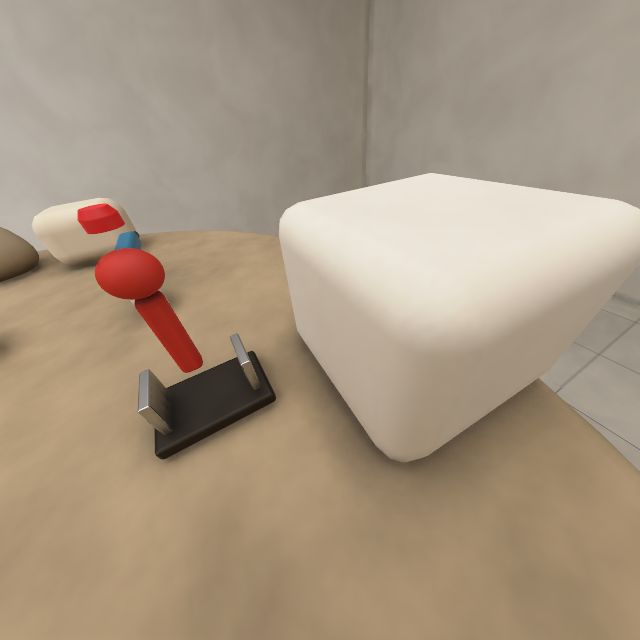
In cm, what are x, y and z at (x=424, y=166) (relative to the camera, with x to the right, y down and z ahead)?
(95.4, -140.2, 220.1)

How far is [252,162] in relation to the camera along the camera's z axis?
226.2cm

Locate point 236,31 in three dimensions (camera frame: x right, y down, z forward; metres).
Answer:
(-0.617, -2.132, 1.781)

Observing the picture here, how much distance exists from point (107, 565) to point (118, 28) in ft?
8.807

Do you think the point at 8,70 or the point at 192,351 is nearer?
the point at 192,351

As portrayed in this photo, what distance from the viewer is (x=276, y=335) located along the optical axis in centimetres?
35.0

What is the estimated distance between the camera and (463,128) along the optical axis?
5.954 feet

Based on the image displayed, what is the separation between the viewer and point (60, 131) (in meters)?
1.628

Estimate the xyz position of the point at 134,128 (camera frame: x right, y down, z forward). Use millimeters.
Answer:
(-1375, -1419, 1785)

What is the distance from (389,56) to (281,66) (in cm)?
94.6

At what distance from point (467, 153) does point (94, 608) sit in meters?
2.589

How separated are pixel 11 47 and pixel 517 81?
9.793ft

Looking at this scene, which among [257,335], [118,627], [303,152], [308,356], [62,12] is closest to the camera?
[118,627]

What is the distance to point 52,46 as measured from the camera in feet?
4.755

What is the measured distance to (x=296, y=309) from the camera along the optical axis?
0.276 m

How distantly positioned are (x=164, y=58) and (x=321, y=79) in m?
1.261

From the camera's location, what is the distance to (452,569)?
0.159 meters

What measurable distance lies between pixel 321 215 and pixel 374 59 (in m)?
3.128

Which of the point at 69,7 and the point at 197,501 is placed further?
the point at 69,7

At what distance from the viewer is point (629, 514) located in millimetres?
171

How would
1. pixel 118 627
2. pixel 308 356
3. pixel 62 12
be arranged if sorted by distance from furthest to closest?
pixel 62 12, pixel 308 356, pixel 118 627

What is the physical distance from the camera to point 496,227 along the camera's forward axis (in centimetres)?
14.4
